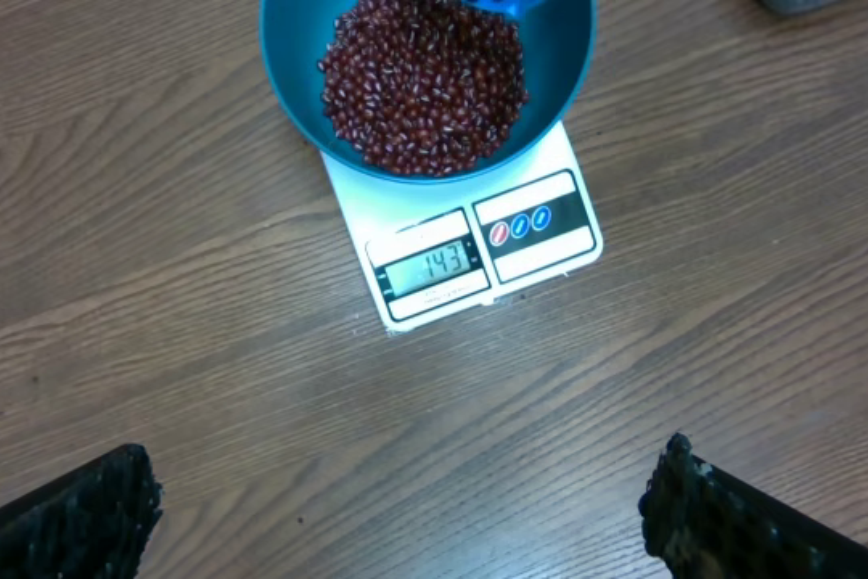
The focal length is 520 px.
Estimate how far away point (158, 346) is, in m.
0.358
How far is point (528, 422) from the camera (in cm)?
35.1
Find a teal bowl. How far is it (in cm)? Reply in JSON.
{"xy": [290, 53], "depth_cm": 28.7}
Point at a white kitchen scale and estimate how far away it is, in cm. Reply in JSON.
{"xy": [465, 240], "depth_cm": 33.7}
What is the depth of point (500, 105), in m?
0.309
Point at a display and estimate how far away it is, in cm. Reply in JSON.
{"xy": [433, 266], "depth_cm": 33.8}
